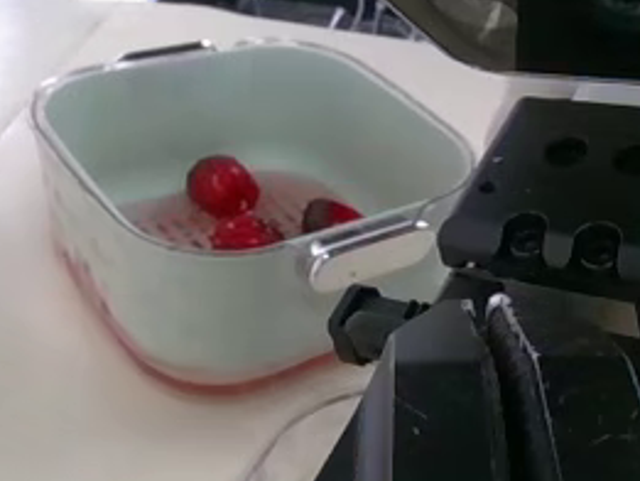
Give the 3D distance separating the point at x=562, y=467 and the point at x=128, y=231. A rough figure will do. Around 270 millimetres.
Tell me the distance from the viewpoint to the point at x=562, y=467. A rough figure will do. 62 millimetres.
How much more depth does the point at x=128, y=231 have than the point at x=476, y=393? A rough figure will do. 249 millimetres more distance.
